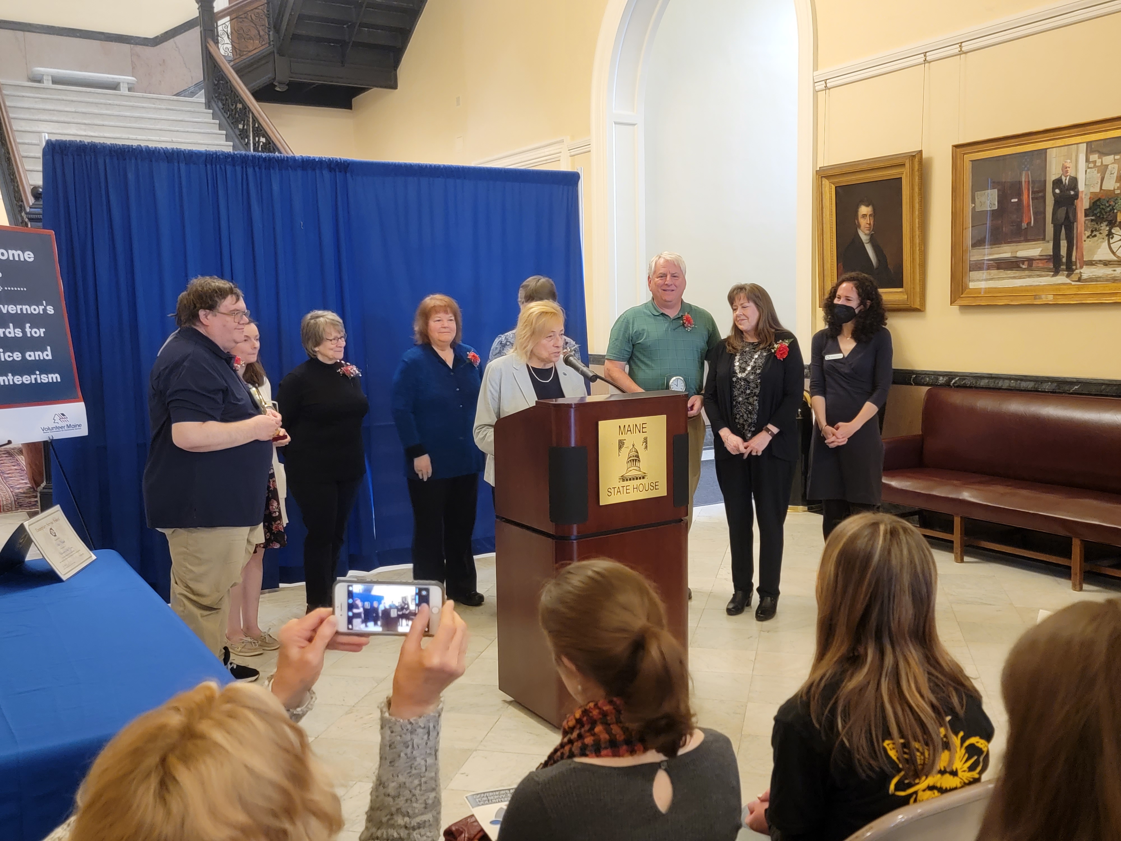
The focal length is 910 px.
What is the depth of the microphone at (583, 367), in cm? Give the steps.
Opposite edges: (566, 351), (610, 383)
Physical size across the line of sight ≈ 19.0 cm
Apparent size = √((610 - 566)² + (383 - 351)²) = 54 px
Depth = focal length · physical size / apparent size = 910 · 19.0 / 54 = 320.2 cm
